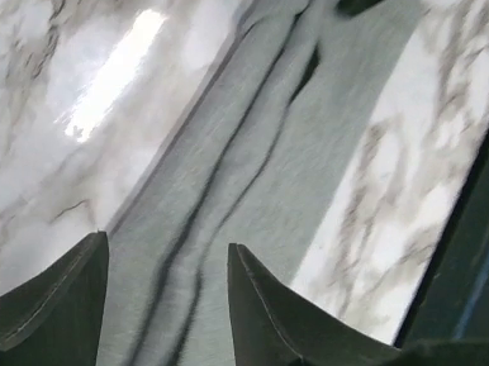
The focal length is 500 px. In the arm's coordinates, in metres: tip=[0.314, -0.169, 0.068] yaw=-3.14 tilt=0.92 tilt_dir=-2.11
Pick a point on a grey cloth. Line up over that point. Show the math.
Grey cloth: at (250, 174)
Where the gripper would land: (88, 224)
Error right in the picture ≈ 0.083 m
Error up in the picture ≈ 0.016 m
Picture right, in the arm's axes = (cos(yaw), sin(yaw)) = (cos(-3.14), sin(-3.14)) = (-1.000, -0.002)
Picture up, in the arm's axes = (-sin(yaw), cos(yaw)) = (0.002, -1.000)
Move = error right × picture right + error up × picture up = 0.083 × (-1.000, -0.002) + 0.016 × (0.002, -1.000) = (-0.083, -0.016) m
Goal = tip + move = (0.314, -0.169) + (-0.083, -0.016) = (0.231, -0.185) m
Length of the move = √((-0.083)² + (-0.016)²) = 0.085 m
Lined up before moving (within 0.02 m)? 0.085 ≥ 0.02, so no
